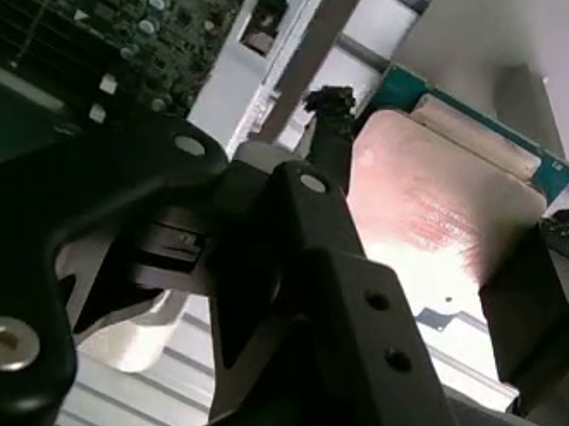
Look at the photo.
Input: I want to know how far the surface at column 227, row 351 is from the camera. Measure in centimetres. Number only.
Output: 10.7
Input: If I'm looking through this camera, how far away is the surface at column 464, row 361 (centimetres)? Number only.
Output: 48.4
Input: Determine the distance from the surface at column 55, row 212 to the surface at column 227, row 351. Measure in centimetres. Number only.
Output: 3.5
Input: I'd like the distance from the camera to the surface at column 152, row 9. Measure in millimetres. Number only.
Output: 379
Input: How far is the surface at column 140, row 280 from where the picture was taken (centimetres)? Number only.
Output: 10.6
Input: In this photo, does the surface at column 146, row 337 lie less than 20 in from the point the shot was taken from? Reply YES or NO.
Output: YES
